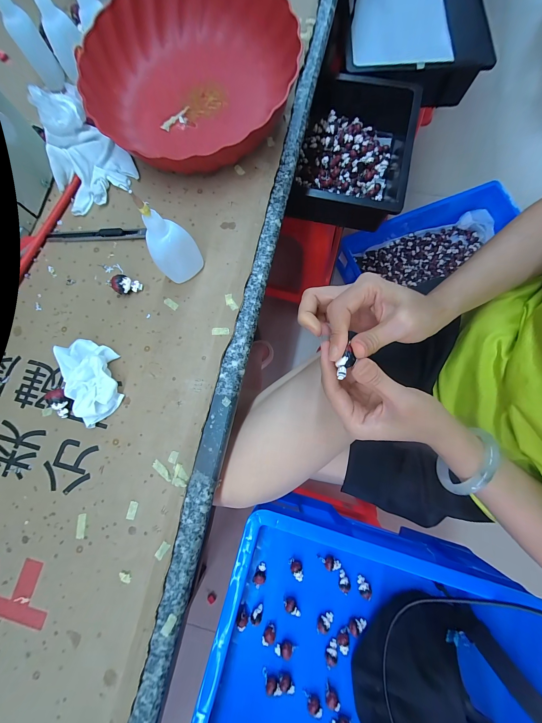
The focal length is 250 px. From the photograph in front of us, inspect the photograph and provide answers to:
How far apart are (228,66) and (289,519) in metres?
0.60

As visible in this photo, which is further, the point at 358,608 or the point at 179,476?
the point at 358,608

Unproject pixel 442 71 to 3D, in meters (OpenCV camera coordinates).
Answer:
(0.365, -0.620, 0.542)

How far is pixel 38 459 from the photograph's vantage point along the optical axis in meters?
0.26

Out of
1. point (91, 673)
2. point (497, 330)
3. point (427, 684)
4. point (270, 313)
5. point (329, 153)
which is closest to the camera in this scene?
point (91, 673)

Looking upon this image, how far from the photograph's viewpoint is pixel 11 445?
0.26 metres

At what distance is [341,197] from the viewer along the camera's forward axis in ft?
1.59

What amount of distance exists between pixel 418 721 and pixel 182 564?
0.44 m

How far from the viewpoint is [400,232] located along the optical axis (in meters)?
1.05

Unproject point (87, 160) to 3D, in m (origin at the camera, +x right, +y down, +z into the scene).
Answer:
(-0.226, -0.247, 0.312)

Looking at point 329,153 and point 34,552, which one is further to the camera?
point 329,153

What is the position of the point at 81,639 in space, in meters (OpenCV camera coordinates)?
(-0.167, 0.246, 0.225)

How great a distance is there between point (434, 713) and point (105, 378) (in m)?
0.61

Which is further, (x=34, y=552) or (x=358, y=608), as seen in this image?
(x=358, y=608)

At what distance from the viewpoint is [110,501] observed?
0.805 ft

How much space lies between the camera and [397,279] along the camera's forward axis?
1.04 meters

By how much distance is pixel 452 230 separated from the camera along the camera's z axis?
1084 millimetres

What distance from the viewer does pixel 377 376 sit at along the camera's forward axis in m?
0.21

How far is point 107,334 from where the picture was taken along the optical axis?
0.28m

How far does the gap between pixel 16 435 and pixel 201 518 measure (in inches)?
8.34

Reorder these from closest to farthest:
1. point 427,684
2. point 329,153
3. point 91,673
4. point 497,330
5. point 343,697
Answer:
point 91,673 < point 497,330 < point 427,684 < point 343,697 < point 329,153

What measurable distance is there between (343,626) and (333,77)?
106.0cm

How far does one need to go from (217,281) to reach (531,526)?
1.276 feet
